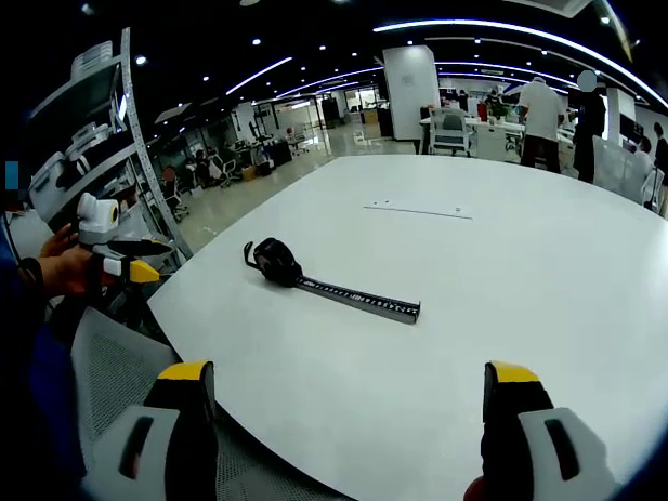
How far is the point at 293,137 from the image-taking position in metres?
5.607

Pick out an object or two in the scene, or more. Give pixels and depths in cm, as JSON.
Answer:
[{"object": "tape measure", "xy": [277, 261], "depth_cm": 40.4}]

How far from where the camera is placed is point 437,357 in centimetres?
25.1

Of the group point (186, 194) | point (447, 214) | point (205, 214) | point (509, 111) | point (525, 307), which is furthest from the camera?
point (186, 194)

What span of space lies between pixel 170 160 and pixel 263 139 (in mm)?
2819

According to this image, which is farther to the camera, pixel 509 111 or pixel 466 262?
pixel 509 111

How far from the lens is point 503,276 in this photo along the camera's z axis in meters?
0.321

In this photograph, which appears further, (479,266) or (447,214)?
(447,214)

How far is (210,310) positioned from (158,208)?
33.07 inches

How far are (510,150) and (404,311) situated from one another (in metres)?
3.286

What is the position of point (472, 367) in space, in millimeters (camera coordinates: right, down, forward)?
(173, 146, 223)

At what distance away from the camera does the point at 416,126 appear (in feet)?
14.871

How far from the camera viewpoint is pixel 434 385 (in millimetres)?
222

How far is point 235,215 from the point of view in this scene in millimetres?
3210

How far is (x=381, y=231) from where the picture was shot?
518 millimetres

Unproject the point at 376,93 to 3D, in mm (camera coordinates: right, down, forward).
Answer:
(1112, -4363, 5225)

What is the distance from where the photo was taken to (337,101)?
5641 millimetres

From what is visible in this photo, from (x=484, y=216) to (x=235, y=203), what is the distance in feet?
12.738
